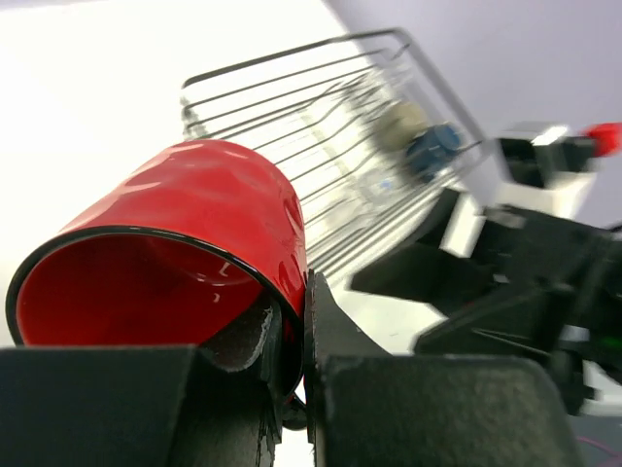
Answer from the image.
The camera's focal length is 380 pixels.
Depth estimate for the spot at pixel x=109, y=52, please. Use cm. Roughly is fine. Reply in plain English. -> Along the camera's viewing axis, the spot at pixel x=109, y=52 is 49 cm out.
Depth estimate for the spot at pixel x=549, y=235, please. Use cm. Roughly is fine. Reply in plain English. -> Along the camera's viewing axis, the spot at pixel x=549, y=235 is 23 cm out.
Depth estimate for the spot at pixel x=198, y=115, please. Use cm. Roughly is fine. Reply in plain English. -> Along the camera's viewing axis, the spot at pixel x=198, y=115 is 51 cm out.
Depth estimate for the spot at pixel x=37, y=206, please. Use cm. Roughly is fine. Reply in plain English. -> Along the camera's viewing axis, the spot at pixel x=37, y=206 is 39 cm out.
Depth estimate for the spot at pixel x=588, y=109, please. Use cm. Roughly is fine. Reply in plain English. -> Along the camera's viewing axis, the spot at pixel x=588, y=109 is 56 cm out.
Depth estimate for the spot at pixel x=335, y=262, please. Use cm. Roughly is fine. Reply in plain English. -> Along the camera's viewing axis, the spot at pixel x=335, y=262 is 52 cm out.
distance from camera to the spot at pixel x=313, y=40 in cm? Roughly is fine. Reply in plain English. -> The camera's distance to the spot at pixel x=313, y=40 comes out to 68 cm.
